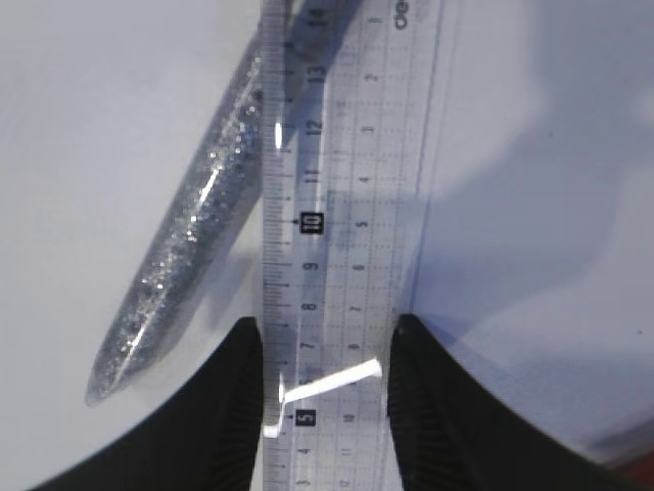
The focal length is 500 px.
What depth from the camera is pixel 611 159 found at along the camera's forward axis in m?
0.10

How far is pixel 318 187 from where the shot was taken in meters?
0.11

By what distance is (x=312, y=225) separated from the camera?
11.1cm

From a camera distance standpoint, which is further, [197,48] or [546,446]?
[197,48]

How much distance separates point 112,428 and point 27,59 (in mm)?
100

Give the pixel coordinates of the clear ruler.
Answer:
[347, 206]

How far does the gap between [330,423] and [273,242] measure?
4.9 centimetres

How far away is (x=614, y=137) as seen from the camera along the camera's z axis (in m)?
0.10

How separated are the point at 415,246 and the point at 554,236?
0.098 feet

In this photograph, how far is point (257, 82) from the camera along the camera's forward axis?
10.1 cm

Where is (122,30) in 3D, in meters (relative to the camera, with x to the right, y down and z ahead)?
(-0.047, -0.044, 0.114)

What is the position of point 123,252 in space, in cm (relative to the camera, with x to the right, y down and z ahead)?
(-5.2, 0.7, 12.8)

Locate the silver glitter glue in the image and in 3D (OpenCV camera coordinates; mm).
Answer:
(183, 265), at (-33, 9, 115)

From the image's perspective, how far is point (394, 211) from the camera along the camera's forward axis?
0.11m

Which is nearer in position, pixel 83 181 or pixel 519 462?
pixel 519 462

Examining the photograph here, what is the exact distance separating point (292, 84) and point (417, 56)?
26 mm

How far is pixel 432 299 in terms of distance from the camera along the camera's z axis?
117mm

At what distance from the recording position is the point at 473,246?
113 mm

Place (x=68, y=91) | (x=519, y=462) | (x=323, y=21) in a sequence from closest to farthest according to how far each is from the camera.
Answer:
1. (x=519, y=462)
2. (x=323, y=21)
3. (x=68, y=91)
